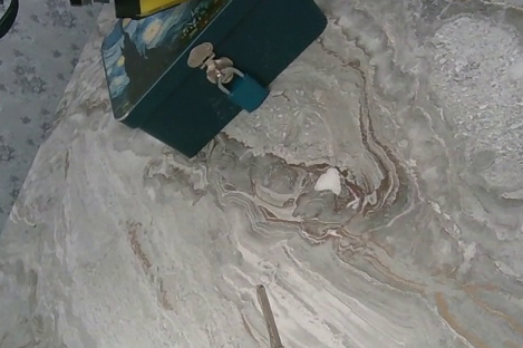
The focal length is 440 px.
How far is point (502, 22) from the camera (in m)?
0.253
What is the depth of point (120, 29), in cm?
39.1
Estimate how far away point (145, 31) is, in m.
0.358
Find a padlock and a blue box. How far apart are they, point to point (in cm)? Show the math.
Padlock: pixel (247, 94), depth ~ 34.9 cm
Blue box: pixel (259, 19), depth ~ 31.3 cm
Difference in the image plane ~ 4.5 cm
Depth difference = 34.9 - 31.3 = 3.6 cm
Total distance = sqrt(difference in the image plane**2 + depth difference**2) = sqrt(4.5**2 + 3.6**2) = 5.8 cm
